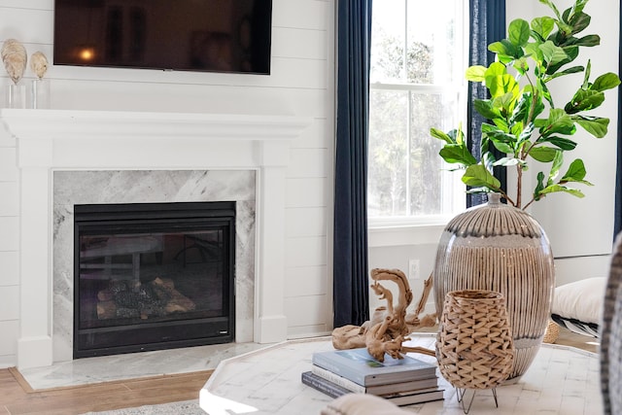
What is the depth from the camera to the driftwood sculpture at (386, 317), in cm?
215.4
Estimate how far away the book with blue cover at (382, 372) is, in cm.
197.9
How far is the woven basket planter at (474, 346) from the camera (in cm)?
184.8
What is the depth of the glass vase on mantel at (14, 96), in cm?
363.7
